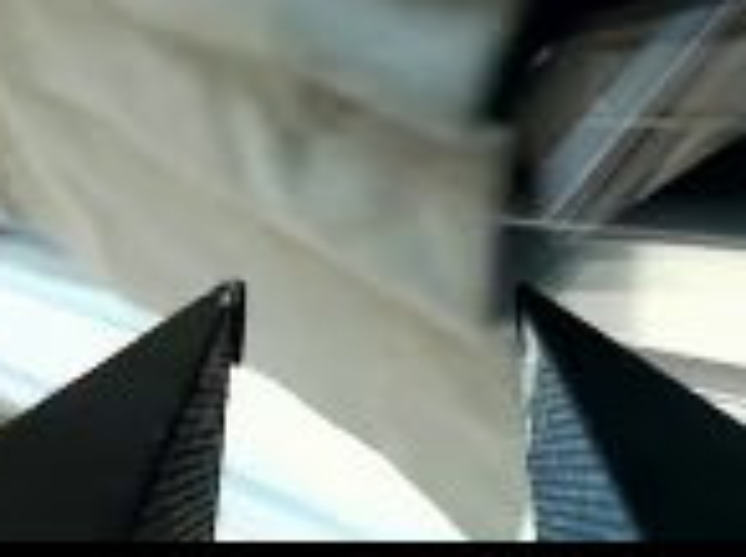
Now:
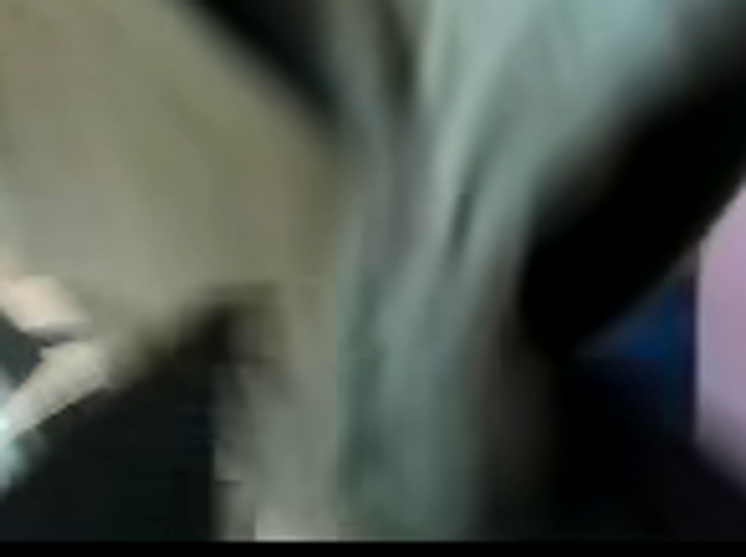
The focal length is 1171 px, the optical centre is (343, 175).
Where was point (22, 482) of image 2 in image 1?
on the gripper
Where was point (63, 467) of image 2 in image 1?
on the gripper
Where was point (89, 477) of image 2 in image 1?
on the gripper
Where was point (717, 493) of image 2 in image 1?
on the gripper
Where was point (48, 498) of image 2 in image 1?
on the gripper
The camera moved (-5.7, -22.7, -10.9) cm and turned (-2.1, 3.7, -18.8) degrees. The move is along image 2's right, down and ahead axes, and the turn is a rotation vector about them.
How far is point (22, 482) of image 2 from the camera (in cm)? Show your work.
In image 1: it moves with the camera, so can't triangulate
Depth by eye ≈ 10.8 cm
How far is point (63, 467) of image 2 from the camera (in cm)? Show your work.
In image 1: it moves with the camera, so can't triangulate
Depth by eye ≈ 11.0 cm
